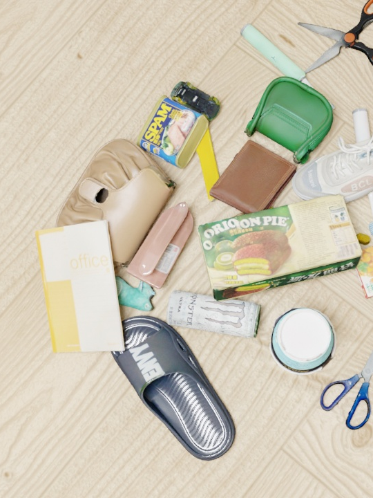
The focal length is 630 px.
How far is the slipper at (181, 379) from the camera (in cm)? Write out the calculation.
Edges: (128, 318), (219, 456)
Actual size across the view ≈ 26.0 cm
Size in the image = √((219 - 128)² + (456 - 318)²) = 165 px
Depth = focal length · actual size / size in the image = 630 · 26.0 / 165 = 99.3 cm
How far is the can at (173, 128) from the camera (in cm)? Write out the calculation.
Edges: (185, 106), (158, 157)
Actual size across the view ≈ 9.9 cm
Size in the image = √((185 - 158)² + (157 - 106)²) = 58 px
Depth = focal length · actual size / size in the image = 630 · 9.9 / 58 = 107.5 cm
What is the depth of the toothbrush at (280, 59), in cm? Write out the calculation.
Edges: (244, 26), (312, 87)
Actual size across the view ≈ 16.1 cm
Size in the image = √((312 - 244)² + (87 - 26)²) = 91 px
Depth = focal length · actual size / size in the image = 630 · 16.1 / 91 = 111.5 cm
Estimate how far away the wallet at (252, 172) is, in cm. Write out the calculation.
Edges: (272, 151), (231, 206)
Actual size across the view ≈ 11.6 cm
Size in the image = √((272 - 231)² + (206 - 151)²) = 69 px
Depth = focal length · actual size / size in the image = 630 · 11.6 / 69 = 105.9 cm
